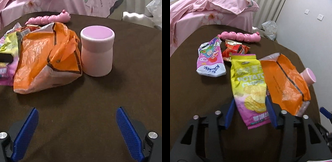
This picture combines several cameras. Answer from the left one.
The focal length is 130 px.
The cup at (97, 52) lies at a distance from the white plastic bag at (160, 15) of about 159 cm.
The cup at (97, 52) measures 5 cm across.
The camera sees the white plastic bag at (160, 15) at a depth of 121 cm.
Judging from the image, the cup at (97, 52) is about 8 cm long.
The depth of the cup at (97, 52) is 18 cm.
